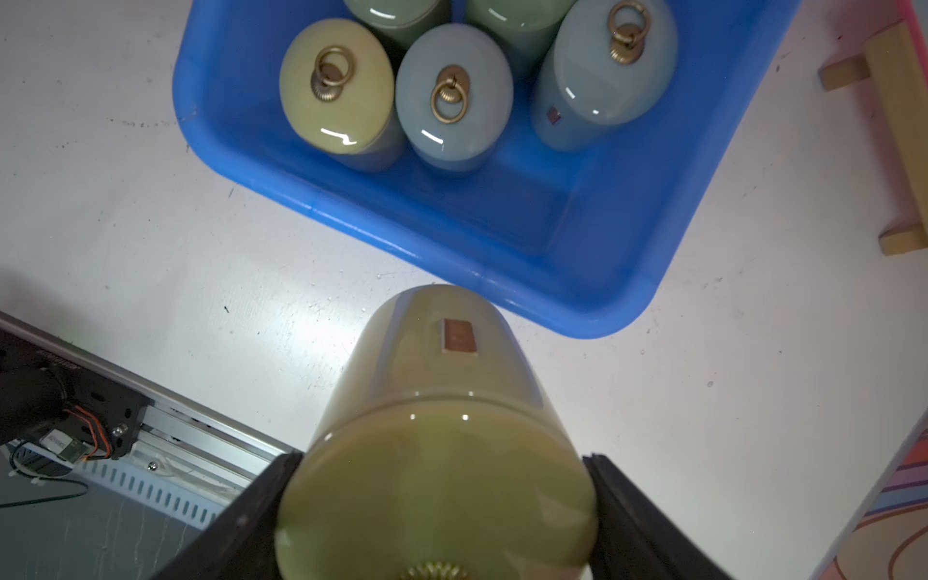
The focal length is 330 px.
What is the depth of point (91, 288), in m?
0.334
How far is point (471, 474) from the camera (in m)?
0.069
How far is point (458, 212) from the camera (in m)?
0.316
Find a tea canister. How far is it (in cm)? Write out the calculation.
Location: (336, 73)
Edges: (283, 107), (393, 87)
Span in the image = sqrt((393 - 283)^2 + (107 - 87)^2) = 112 px
Physical span ≈ 7.5 cm
Depth = focal length * physical span / span in the image = 330 * 7.5 / 112 = 22.1 cm
